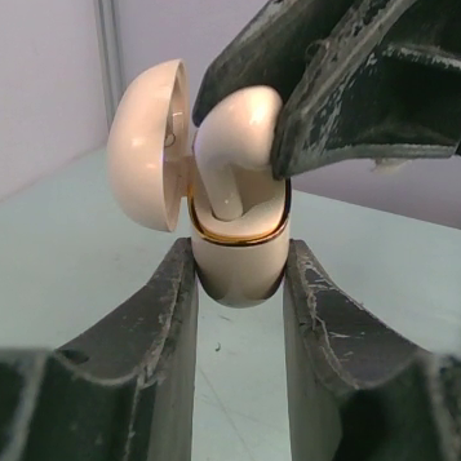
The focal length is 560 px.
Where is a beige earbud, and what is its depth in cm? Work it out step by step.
Pixel: (238, 200)
Edge pixels: (110, 184), (288, 184)
Span in the image = 288 - 110 = 178 px
True span: about 3.6 cm
Distance = focal length * true span / span in the image = 560 * 3.6 / 178 = 11.3 cm
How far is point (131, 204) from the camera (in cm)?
10.9
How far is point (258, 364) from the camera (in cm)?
56.8
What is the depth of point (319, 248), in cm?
75.6
